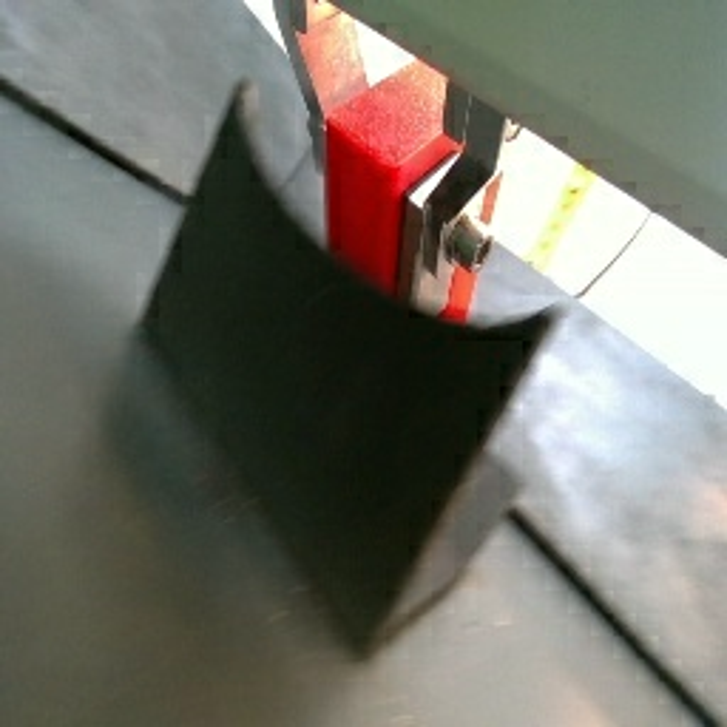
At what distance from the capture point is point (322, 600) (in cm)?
11.3

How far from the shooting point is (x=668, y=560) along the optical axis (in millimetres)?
285

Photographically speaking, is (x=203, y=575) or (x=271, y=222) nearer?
(x=203, y=575)

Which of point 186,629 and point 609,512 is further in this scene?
point 609,512

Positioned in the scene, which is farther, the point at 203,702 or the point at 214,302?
the point at 214,302

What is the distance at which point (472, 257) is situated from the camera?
107mm

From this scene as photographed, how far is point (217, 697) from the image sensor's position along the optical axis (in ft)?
0.247

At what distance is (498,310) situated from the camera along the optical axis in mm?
406

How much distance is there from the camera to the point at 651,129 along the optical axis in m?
0.061

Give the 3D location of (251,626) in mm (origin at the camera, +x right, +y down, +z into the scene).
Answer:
(-22, 40, 92)

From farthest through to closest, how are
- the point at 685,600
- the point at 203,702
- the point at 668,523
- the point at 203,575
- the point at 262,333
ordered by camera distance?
the point at 668,523 → the point at 685,600 → the point at 262,333 → the point at 203,575 → the point at 203,702

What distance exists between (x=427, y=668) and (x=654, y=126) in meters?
0.107

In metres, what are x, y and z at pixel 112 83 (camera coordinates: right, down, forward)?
(-0.182, -0.159, 0.330)

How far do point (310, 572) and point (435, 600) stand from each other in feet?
0.177

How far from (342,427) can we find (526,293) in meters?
0.352

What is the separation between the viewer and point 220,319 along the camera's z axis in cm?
14.3

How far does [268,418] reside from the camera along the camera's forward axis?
0.128 m

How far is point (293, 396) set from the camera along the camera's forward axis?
12.5 cm

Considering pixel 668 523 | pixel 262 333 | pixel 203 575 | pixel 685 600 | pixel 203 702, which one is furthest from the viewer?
pixel 668 523

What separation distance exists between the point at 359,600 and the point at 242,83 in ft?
0.423

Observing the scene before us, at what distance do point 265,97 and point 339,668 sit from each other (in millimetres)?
482

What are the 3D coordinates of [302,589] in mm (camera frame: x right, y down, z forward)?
(-13, 42, 111)
